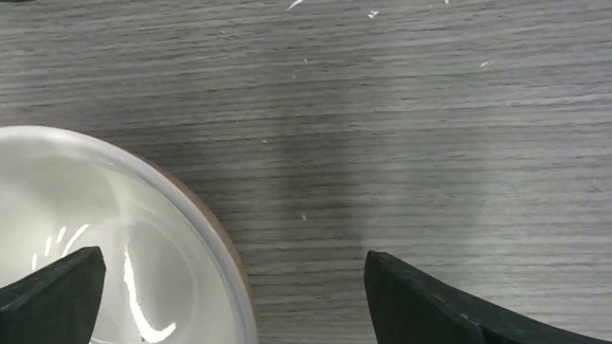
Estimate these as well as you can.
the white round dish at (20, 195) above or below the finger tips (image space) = above
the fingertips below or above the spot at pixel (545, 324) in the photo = above
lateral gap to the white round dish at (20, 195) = 3 inches left
